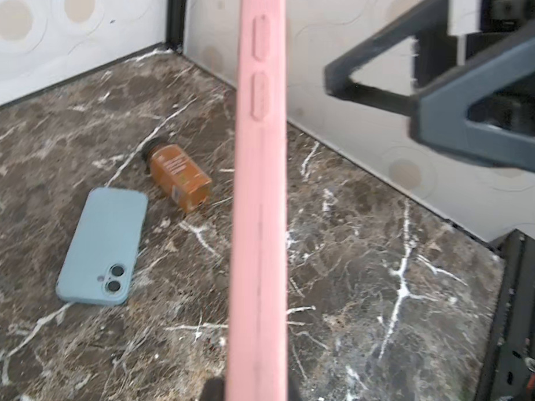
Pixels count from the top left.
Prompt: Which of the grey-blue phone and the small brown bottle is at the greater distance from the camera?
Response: the small brown bottle

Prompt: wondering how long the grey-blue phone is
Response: 14.5cm

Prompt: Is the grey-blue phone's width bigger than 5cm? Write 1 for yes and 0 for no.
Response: 1

